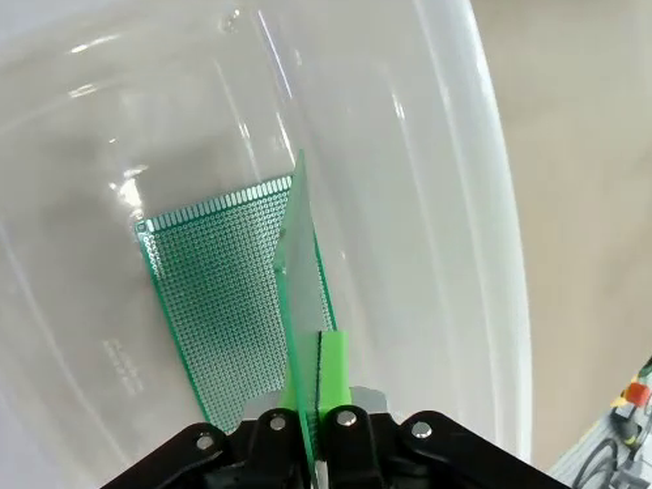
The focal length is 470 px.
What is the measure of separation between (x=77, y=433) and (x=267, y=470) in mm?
156

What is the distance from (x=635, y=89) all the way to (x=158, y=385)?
1.517 feet

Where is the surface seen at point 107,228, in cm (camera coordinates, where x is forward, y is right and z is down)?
(18.8, -9.3, -0.7)

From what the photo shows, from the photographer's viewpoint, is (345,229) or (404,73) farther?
(345,229)

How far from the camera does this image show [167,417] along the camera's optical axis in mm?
216

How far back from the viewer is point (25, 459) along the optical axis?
18.4cm

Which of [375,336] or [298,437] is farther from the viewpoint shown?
[375,336]

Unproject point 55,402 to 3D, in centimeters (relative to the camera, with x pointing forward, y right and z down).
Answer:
(18.8, -12.6, 7.5)

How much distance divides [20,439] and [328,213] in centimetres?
19.3

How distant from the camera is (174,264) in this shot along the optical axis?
0.204 m

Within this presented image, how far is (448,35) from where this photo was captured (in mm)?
136

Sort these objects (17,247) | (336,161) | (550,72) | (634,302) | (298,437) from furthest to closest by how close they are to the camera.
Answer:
1. (634,302)
2. (550,72)
3. (336,161)
4. (17,247)
5. (298,437)

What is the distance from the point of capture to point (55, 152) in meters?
0.171

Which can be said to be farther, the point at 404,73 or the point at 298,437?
the point at 404,73

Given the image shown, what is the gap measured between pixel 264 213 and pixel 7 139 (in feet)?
0.397

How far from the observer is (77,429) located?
0.195 meters

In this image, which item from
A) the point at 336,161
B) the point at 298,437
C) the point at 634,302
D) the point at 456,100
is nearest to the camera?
the point at 298,437

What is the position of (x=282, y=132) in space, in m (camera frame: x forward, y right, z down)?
(0.216, -0.020, -0.052)

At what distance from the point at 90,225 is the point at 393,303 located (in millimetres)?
170

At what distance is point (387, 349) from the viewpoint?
274 mm

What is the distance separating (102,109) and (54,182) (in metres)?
0.037

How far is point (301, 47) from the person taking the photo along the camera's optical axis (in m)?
0.213

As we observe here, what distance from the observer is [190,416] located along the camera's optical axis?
0.728ft
